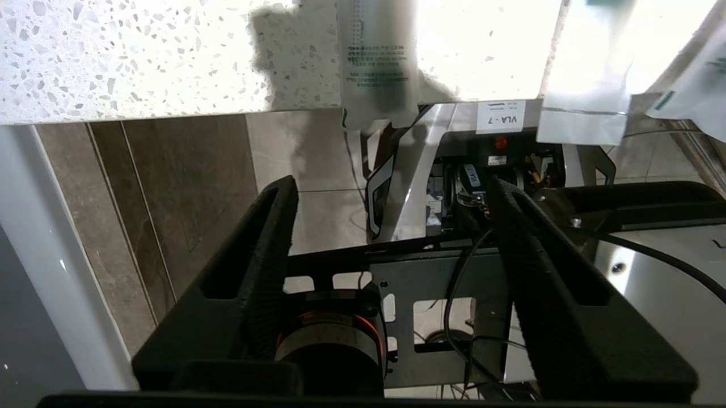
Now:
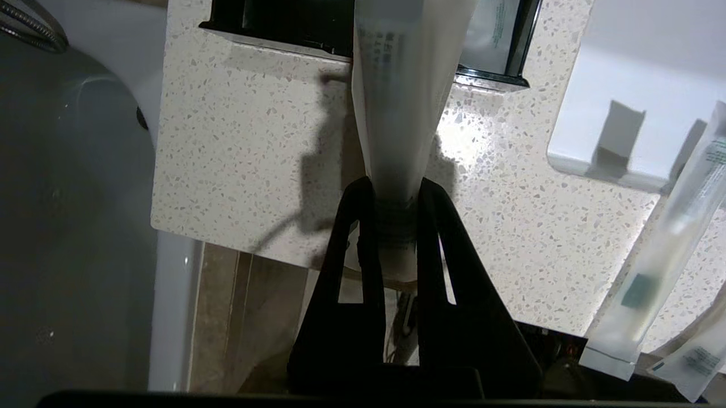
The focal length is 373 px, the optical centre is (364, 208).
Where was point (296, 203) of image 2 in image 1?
out of view
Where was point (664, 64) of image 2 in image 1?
out of view
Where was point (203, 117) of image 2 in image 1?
out of view
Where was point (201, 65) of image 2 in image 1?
out of view
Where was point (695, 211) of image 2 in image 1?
out of view
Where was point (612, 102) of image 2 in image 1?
out of view
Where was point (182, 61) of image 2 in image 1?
out of view
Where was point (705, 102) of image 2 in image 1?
out of view
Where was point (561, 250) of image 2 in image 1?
out of view
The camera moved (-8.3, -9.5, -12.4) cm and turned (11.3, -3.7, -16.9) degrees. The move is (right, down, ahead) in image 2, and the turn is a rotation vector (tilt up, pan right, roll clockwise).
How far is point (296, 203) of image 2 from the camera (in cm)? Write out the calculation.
Same point in image 1: out of view, so can't triangulate
Depth ≈ 31.7 cm
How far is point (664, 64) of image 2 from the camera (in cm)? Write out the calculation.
Same point in image 1: out of view, so can't triangulate
Depth ≈ 26.7 cm
